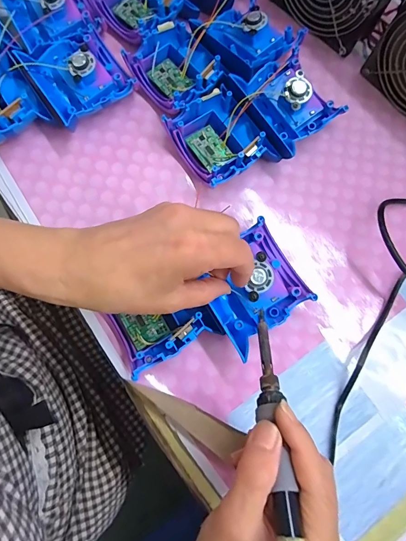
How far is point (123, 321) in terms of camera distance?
0.954ft

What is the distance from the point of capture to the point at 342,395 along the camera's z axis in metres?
0.305

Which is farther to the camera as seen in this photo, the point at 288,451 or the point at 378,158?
the point at 378,158

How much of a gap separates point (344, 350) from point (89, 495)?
1.088ft

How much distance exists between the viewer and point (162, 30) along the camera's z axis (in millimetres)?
322

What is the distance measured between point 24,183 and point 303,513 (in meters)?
0.332

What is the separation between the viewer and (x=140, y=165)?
334mm

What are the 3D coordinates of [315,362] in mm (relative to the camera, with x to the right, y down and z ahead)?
(95, 76, 312)

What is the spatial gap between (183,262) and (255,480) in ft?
0.403

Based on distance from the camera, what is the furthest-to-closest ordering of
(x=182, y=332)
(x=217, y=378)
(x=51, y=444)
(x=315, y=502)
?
(x=51, y=444) > (x=217, y=378) > (x=182, y=332) > (x=315, y=502)

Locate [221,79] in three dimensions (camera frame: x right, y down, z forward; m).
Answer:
(0.017, -0.189, 0.327)

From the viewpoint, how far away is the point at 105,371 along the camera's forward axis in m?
0.492

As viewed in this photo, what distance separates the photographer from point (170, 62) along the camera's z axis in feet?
1.094

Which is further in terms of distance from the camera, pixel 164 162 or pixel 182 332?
pixel 164 162

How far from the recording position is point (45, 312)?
0.447 metres

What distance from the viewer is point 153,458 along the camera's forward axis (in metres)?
0.985

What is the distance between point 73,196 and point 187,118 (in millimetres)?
131

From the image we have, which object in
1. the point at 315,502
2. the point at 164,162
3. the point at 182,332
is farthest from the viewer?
the point at 164,162

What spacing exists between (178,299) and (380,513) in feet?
0.773

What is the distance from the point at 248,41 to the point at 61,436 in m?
0.464

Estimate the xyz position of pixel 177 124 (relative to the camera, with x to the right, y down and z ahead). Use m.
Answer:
(-0.024, -0.138, 0.314)

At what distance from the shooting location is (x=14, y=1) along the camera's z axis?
31.6cm

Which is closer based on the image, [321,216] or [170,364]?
[170,364]
